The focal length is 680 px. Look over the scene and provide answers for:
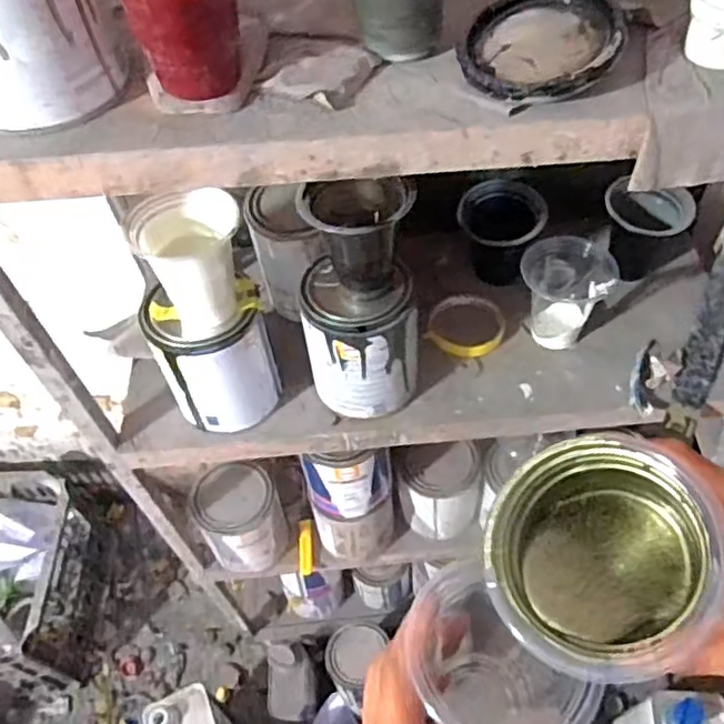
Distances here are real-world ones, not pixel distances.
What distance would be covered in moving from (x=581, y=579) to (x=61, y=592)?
1221 millimetres

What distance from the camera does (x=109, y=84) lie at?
0.438 metres

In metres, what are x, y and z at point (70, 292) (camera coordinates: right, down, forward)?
(-0.416, -0.097, 1.009)

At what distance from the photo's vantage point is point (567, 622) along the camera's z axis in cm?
26.6

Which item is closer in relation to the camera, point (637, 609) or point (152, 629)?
point (637, 609)

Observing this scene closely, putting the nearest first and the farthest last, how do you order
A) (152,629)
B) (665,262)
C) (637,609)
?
(637,609)
(665,262)
(152,629)

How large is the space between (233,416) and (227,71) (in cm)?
34.6

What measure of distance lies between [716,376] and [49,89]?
0.643m

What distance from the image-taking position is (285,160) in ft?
1.378

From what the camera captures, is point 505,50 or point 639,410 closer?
point 505,50

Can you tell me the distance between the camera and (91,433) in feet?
2.153

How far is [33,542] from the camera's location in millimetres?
1285

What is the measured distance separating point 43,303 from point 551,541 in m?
0.881

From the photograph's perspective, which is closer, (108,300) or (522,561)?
(522,561)

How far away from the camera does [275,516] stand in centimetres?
91.1

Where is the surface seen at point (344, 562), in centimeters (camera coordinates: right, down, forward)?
(-2.3, 29.2, 97.6)

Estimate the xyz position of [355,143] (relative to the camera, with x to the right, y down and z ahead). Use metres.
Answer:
(-0.002, -0.128, 0.411)

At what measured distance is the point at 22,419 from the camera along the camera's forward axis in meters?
1.303

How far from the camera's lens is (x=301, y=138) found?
41.1 centimetres

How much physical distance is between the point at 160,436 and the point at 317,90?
0.404 m

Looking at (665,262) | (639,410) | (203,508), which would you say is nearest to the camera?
(639,410)

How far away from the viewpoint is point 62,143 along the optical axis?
415mm

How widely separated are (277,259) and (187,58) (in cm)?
32.0
